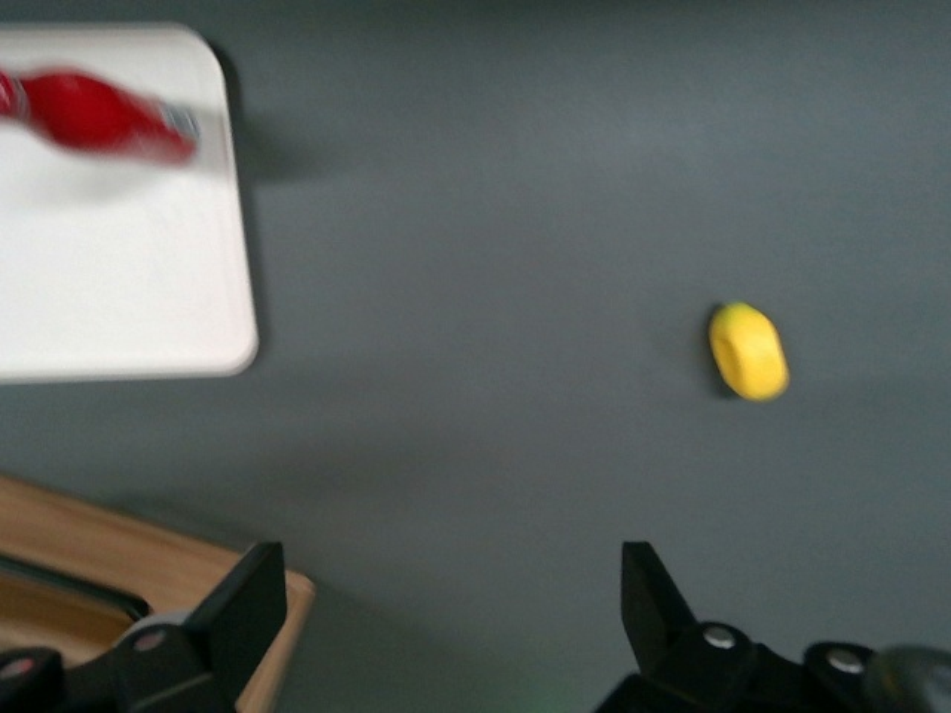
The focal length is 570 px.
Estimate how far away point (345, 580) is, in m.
0.56
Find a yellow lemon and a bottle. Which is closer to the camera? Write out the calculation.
Yellow lemon: pixel (745, 337), depth: about 46.1 cm
Bottle: pixel (70, 107), depth: about 31.2 cm
Comparison: 31.2 < 46.1
Closer: bottle
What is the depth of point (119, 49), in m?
0.43
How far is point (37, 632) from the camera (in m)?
0.39
